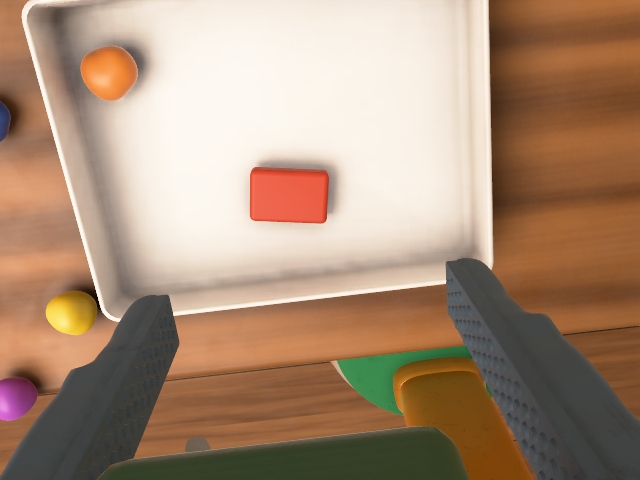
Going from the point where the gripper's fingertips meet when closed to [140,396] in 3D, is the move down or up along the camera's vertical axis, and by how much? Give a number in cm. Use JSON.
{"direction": "down", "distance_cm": 1.8}

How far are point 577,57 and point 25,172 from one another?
0.32 m

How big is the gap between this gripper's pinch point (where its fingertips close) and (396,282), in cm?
15.7

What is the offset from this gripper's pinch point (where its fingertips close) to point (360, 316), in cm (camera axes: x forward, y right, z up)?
(19.1, 2.9, -3.0)

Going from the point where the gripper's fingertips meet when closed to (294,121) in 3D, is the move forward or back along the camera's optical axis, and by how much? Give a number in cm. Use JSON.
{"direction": "forward", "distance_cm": 14.7}

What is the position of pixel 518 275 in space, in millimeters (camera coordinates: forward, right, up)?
(352, 124, -22)

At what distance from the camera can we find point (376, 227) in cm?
33.6

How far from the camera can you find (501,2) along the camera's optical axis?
299 millimetres

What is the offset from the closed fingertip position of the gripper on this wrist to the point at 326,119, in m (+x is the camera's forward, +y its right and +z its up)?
(0.147, 0.007, 0.086)

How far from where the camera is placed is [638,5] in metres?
0.30

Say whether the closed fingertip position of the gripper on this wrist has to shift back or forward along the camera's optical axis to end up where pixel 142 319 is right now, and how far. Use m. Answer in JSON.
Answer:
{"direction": "back", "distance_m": 0.018}

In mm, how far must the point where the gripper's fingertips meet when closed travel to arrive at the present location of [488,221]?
167

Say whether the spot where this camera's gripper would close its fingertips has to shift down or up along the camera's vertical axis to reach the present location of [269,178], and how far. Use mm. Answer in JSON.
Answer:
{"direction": "up", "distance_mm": 53}

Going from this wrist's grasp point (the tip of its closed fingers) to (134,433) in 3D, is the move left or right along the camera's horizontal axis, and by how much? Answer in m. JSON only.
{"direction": "left", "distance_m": 0.038}

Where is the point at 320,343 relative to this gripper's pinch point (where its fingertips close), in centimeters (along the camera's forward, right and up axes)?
(19.7, 0.3, -4.8)

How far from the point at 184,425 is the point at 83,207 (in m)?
1.07

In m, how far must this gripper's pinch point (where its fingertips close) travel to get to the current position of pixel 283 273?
0.18

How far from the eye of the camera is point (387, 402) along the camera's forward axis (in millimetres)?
1018

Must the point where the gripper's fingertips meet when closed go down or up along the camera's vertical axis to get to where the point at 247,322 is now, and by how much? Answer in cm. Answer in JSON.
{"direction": "down", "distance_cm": 3.4}

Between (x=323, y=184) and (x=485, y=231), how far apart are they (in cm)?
9.3
